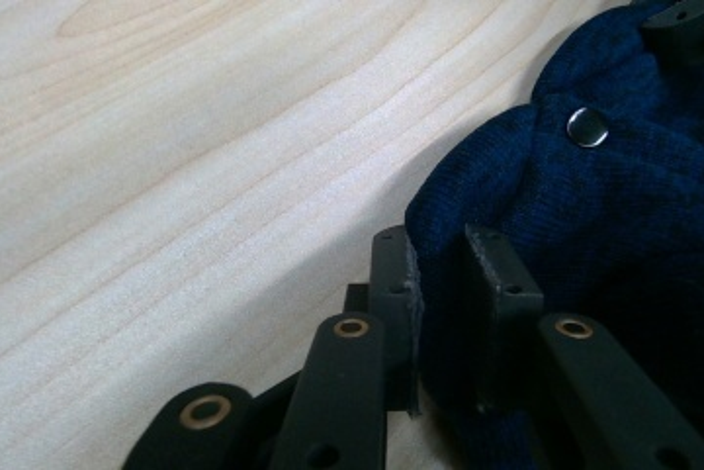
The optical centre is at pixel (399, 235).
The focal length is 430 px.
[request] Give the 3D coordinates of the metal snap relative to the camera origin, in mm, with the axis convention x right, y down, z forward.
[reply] (46, -27, 103)
